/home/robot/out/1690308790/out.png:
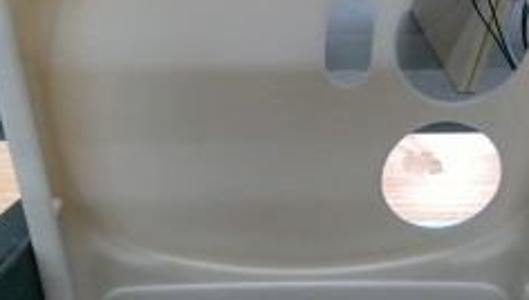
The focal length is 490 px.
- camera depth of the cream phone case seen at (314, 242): 7.7 cm
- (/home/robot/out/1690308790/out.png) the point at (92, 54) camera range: 6.4 cm
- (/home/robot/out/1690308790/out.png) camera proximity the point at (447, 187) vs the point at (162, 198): the point at (162, 198)
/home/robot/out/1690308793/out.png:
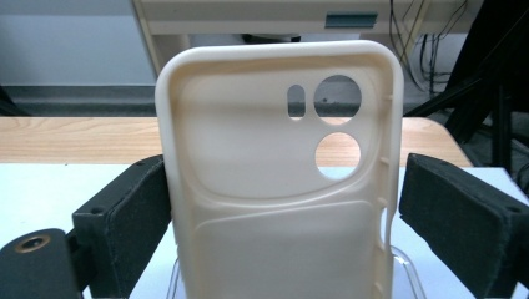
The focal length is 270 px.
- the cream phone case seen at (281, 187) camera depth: 8.8 cm
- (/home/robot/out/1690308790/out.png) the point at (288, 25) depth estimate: 6.4 cm
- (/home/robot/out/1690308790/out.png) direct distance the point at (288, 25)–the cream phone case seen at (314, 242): 3.4 cm
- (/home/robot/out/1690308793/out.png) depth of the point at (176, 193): 8.3 cm
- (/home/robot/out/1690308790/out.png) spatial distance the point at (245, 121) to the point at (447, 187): 24.4 cm
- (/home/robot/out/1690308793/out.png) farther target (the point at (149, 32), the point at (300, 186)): the point at (149, 32)
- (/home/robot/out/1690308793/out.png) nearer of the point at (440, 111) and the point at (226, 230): the point at (226, 230)
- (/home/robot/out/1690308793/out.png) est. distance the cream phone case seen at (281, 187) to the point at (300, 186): 0.6 cm
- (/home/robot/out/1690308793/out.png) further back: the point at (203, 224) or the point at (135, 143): the point at (135, 143)
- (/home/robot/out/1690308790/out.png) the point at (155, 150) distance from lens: 7.0 cm
